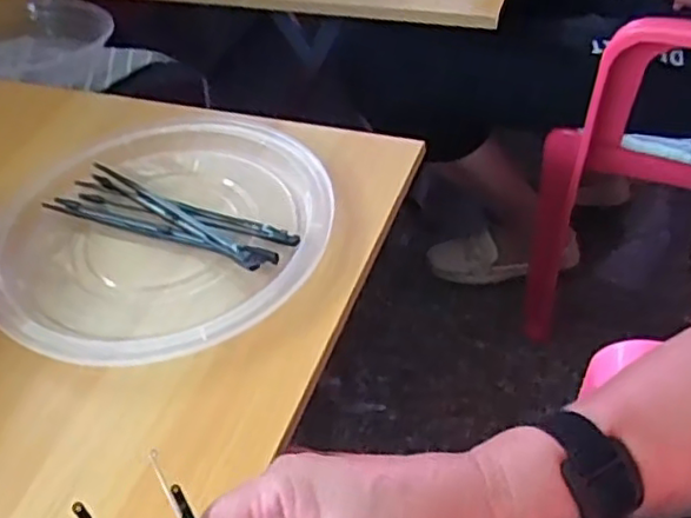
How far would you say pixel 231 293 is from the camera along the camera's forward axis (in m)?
0.467

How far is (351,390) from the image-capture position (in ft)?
3.398

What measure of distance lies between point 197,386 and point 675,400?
251 mm

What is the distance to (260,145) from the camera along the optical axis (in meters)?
0.560

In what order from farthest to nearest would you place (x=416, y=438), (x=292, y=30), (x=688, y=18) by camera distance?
(x=292, y=30)
(x=416, y=438)
(x=688, y=18)

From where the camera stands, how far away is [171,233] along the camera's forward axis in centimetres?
49.8

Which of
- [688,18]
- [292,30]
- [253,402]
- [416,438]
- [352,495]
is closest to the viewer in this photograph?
[352,495]

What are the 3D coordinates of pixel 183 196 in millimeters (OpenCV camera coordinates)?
(-117, -45, 535)

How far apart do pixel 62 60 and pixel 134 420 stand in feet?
1.757

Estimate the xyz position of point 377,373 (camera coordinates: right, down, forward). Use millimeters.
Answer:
(45, 163, 1055)

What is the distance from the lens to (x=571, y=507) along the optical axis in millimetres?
305

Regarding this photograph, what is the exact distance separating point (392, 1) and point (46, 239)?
467 millimetres

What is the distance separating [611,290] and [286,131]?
0.784 metres

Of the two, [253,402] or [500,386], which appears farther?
[500,386]

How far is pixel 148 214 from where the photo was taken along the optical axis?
1.679 ft

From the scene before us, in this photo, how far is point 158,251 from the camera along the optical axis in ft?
1.692

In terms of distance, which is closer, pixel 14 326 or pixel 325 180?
pixel 14 326

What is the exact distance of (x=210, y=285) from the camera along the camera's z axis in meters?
0.477

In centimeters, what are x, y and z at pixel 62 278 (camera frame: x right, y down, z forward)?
(-18.7, 1.3, 49.1)

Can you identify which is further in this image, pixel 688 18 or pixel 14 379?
pixel 688 18

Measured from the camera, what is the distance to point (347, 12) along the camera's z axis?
82.1 cm

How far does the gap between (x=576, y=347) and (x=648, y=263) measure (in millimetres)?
239

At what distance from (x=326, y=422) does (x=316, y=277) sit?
1.849 ft
